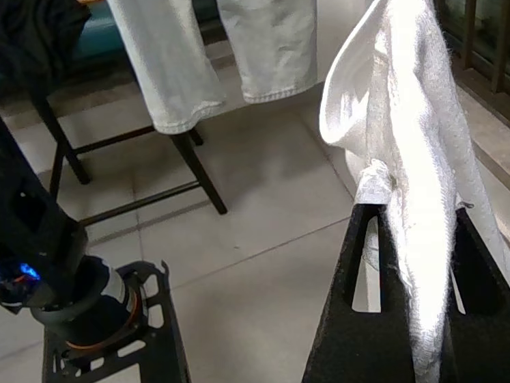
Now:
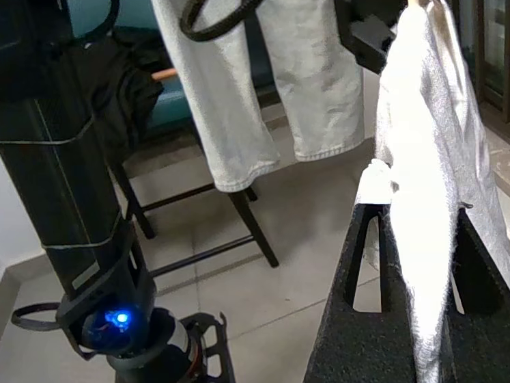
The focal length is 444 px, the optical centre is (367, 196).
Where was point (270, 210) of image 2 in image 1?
[218, 156]
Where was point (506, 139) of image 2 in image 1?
[463, 86]
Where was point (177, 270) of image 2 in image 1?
[116, 217]
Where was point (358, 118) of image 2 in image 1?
[310, 58]
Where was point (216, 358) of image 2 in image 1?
[157, 308]
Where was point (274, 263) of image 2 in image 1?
[222, 210]
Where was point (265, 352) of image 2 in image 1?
[213, 300]
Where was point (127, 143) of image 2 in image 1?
[49, 76]
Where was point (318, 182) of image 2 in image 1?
[268, 127]
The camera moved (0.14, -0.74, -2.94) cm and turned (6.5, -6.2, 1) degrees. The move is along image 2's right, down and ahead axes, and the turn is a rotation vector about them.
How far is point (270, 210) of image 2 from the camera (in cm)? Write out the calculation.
Same point in image 1: (218, 156)
Lens distortion: small
Corrected for the turn = (218, 156) rotated by (-6.5, 6.2, -1) degrees = (270, 209)
Disparity in y = 209 - 210 = -1 px, too small to triangulate
Depth by eye ≈ 159.9 cm
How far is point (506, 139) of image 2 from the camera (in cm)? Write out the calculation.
Same point in image 1: (463, 86)
Lens distortion: small
Corrected for the turn = (463, 86) rotated by (-6.5, 6.2, -1) degrees = (510, 134)
Disparity in y = 134 - 139 = -5 px, too small to triangulate
Depth by eye ≈ 116.3 cm
